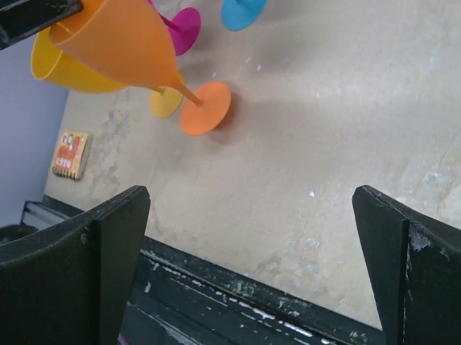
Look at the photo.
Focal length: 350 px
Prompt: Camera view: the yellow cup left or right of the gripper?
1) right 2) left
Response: 2) left

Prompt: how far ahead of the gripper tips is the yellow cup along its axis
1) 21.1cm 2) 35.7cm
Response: 1) 21.1cm

